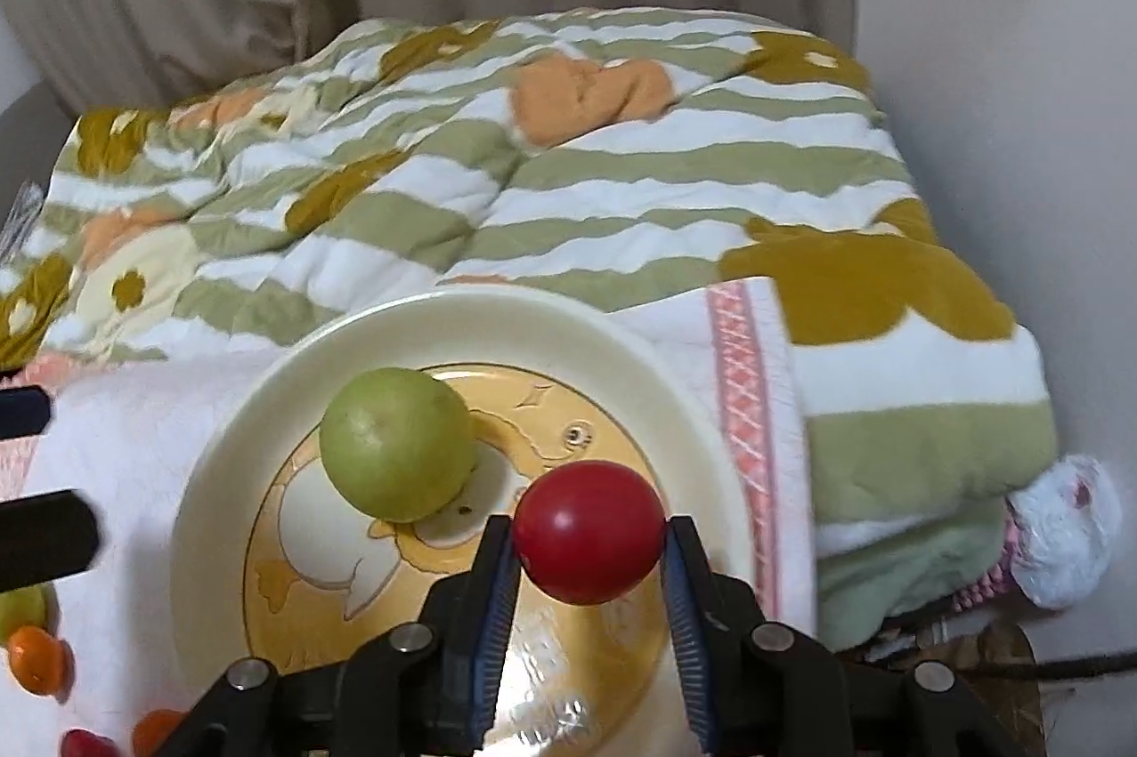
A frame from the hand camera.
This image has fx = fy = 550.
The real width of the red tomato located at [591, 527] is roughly 3.0 centimeters.
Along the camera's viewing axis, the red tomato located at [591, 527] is 10.3 centimeters out.
